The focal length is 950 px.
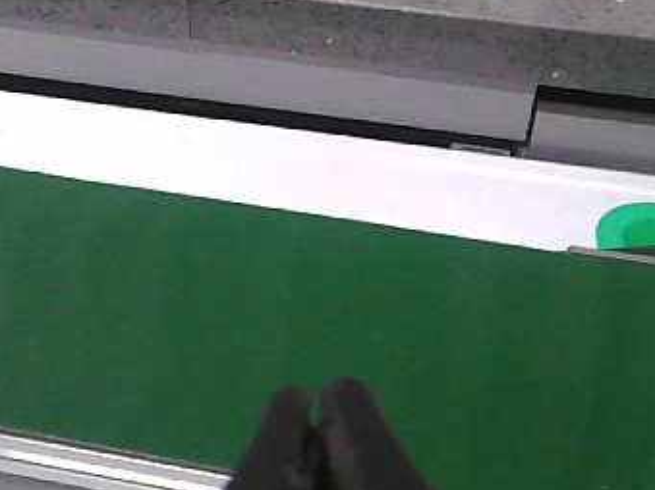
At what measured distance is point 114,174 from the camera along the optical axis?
0.584 m

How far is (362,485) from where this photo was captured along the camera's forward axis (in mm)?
88

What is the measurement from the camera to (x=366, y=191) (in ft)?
1.908

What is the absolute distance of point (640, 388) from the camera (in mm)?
361

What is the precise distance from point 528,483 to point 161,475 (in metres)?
0.124

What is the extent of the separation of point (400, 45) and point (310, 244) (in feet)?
0.679

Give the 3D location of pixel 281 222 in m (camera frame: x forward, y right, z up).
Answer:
(0.432, -0.021, 0.010)

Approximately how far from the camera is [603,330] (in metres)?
0.385

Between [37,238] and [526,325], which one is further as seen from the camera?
[37,238]

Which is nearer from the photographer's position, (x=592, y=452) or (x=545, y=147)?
(x=592, y=452)

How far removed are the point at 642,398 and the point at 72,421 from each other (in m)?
0.207

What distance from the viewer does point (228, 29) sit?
0.593m

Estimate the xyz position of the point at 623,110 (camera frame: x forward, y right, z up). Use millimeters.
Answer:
(597, 185, 84)

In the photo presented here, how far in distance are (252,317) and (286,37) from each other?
0.854 ft

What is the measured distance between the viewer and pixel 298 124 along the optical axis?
25.22 inches

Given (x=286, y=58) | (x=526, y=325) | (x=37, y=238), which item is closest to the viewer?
(x=526, y=325)

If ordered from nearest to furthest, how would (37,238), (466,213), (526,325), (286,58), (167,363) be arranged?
1. (167,363)
2. (526,325)
3. (37,238)
4. (466,213)
5. (286,58)

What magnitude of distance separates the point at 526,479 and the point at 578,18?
1.088 ft

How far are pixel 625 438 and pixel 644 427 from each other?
0.010 m

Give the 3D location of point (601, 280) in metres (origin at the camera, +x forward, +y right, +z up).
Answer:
(0.410, 0.117, -0.015)

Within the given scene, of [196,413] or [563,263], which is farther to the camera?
[563,263]

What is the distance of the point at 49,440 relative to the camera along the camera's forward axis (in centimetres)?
33.2

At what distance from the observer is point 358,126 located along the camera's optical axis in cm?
63.4
